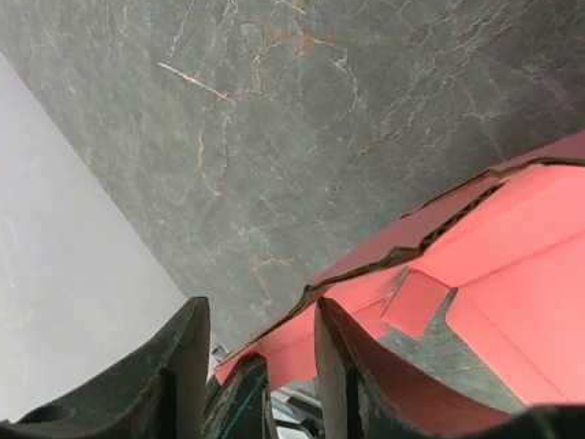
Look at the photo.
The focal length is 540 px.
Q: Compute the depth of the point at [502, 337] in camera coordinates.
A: 23.7cm
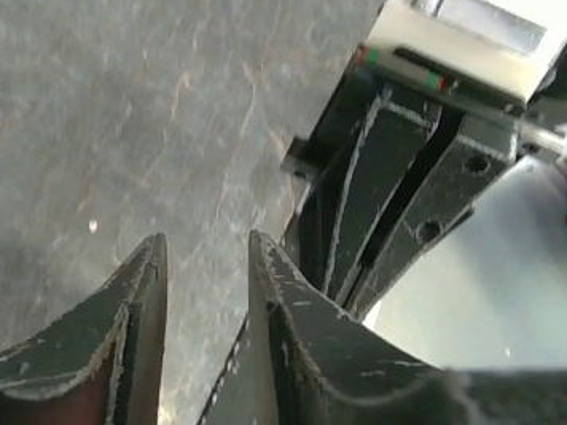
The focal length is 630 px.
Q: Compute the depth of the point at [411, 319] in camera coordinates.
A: 65.7cm
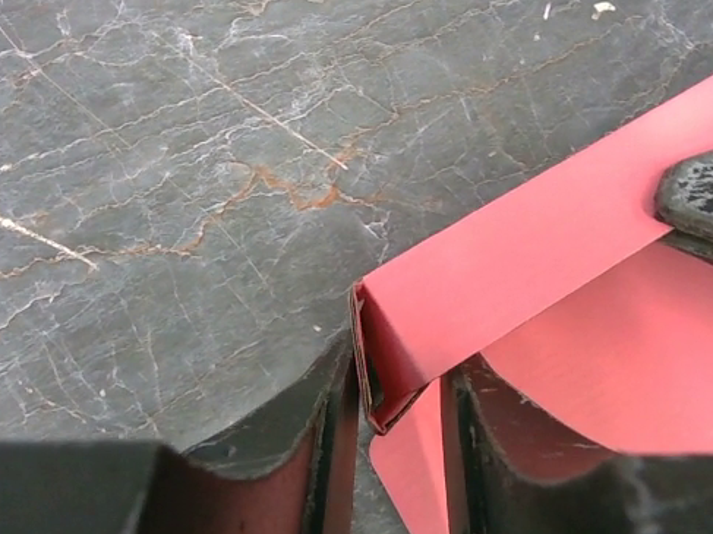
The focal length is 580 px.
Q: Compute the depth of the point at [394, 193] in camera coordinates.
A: 19.9cm
